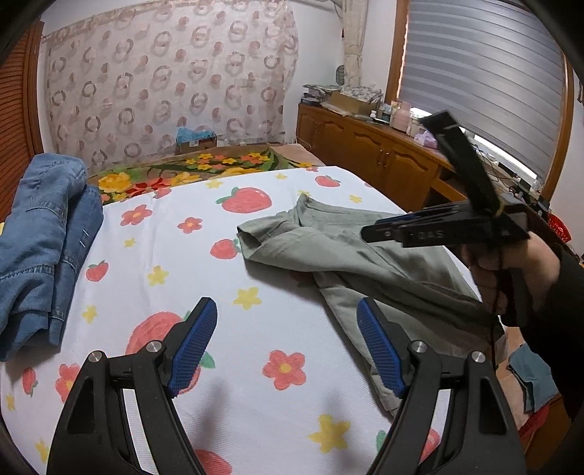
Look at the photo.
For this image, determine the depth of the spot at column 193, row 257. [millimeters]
approx. 231 millimeters
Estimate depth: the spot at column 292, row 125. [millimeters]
approx. 1949 millimeters
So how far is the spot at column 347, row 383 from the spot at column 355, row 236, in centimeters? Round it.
approx. 17 centimeters
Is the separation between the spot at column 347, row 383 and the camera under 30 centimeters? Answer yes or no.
yes
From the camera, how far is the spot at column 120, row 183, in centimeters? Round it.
approx. 83 centimeters
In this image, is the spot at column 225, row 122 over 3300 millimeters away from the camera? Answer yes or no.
no
